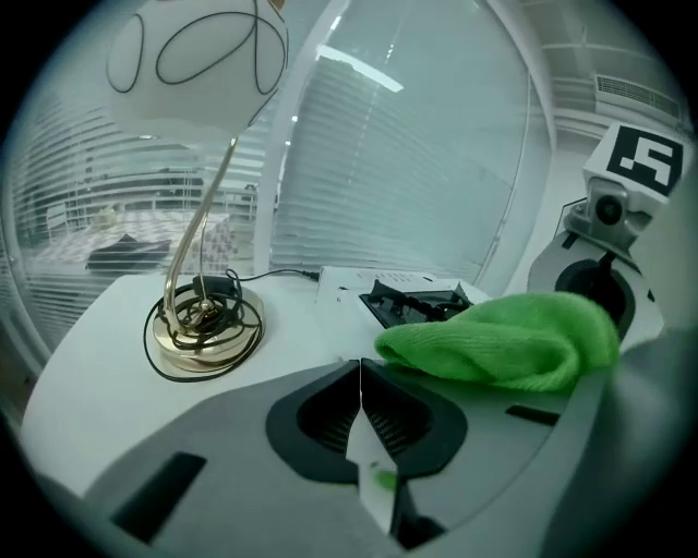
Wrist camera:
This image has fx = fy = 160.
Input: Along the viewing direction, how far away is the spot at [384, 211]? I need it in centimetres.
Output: Looks like 43 cm.
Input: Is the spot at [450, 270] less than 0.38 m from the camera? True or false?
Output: false
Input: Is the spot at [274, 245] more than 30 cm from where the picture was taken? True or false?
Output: true
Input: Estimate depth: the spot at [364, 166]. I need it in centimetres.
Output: Somewhere near 35 cm.
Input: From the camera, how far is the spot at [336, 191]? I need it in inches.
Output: Maybe 14 in.
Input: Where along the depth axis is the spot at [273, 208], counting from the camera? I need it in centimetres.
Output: About 29 cm.
